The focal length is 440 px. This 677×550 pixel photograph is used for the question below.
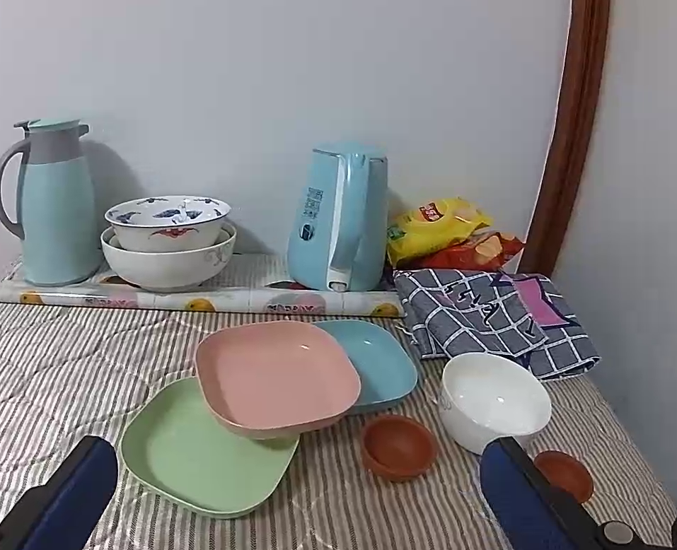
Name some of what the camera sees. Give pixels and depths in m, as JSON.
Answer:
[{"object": "pink plate", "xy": [276, 377], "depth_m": 0.408}, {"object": "white bowl", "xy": [495, 401], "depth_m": 0.438}, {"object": "blue plate", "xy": [375, 366], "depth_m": 0.488}, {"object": "green plate", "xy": [205, 451], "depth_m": 0.349}, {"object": "pale blue thermos jug", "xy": [53, 202], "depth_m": 0.497}, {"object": "folded checked cloth", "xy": [495, 315], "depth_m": 0.570}]

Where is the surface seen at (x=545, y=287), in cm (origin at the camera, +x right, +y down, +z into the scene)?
(32.1, 1.3, 62.1)

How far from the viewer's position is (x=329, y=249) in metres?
0.586

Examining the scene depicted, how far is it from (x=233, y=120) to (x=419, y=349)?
1.430 feet

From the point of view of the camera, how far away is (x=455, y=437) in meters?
0.387

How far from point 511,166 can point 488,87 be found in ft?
0.517

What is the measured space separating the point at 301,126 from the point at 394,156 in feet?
0.534

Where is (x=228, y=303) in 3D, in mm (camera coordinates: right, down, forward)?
(-140, 36, 544)

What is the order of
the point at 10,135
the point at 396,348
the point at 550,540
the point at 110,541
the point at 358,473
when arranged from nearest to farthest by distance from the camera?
the point at 550,540
the point at 110,541
the point at 358,473
the point at 396,348
the point at 10,135

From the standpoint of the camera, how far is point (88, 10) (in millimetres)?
496

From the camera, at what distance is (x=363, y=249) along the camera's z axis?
1.967 feet

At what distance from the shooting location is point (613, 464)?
0.399 metres

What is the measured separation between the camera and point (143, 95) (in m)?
0.582

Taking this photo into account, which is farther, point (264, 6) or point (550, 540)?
point (264, 6)

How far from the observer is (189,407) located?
0.382 meters

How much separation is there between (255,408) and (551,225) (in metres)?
0.685

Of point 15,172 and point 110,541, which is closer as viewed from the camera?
point 110,541

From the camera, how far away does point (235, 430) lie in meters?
0.323
